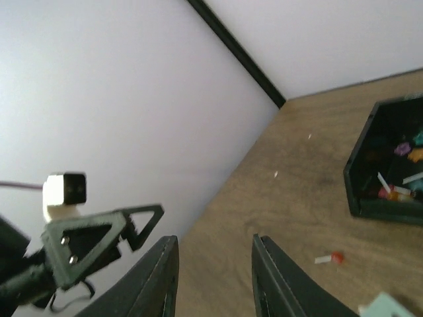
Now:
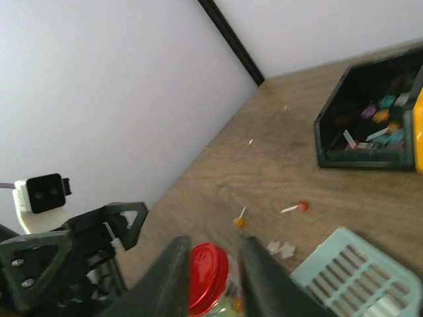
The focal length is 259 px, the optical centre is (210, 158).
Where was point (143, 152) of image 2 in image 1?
[168, 186]
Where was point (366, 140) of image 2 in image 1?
[402, 184]
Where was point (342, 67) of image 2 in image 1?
[368, 92]
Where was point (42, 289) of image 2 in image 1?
moved
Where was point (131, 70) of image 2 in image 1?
[152, 108]
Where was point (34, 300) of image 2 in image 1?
moved
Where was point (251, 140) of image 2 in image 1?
[276, 173]
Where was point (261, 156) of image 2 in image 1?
[288, 192]
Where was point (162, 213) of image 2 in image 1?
[190, 249]
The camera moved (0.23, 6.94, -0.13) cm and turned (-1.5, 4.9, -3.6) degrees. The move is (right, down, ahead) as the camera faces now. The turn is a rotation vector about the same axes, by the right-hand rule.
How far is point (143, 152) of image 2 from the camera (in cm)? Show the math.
In image 1: (168, 186)
Lens distortion: small
With the camera's turn undone = (168, 186) rotated by (1.5, -4.9, 3.6) degrees = (144, 176)
Shift in y = 176 - 152 = 24 px
Pixels from centre = 176 - 158 = 18 px
Depth = (focal length × move down - pixels from centre × move ahead) / shift = (259 × 6.94 - 18 × (-0.13)) / 24 = (1797.46 - (-2.34)) / 24 = 1799.8 / 24 = 75.0 cm
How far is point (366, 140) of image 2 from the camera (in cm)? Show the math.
In image 1: (402, 184)
Lens distortion: small
With the camera's turn undone = (402, 184) rotated by (1.5, -4.9, 3.6) degrees = (368, 187)
Shift in y = 187 - 140 = 47 px
Pixels from centre = 187 - 158 = 29 px
Depth = (focal length × move down - pixels from centre × move ahead) / shift = (259 × 6.94 - 29 × (-0.13)) / 47 = (1797.46 - (-3.77)) / 47 = 1801.23 / 47 = 38.3 cm
